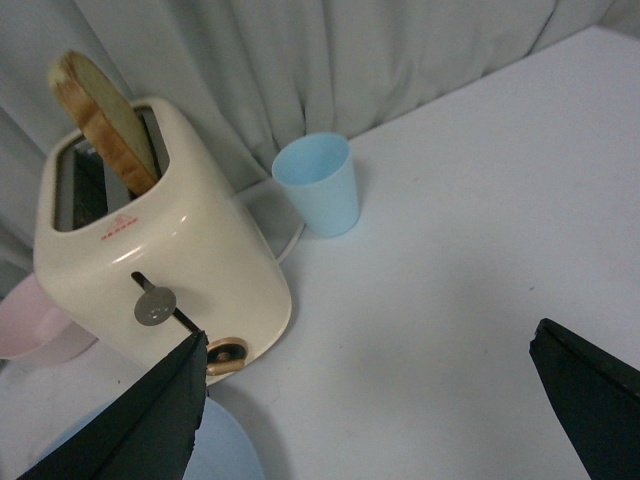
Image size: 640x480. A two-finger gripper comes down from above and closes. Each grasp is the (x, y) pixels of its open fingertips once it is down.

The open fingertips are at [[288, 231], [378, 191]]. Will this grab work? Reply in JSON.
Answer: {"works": false, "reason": "slips"}

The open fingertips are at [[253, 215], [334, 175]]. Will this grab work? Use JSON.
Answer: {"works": false, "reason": "blocked"}

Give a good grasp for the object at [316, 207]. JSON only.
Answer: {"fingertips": [[275, 197], [362, 164]]}

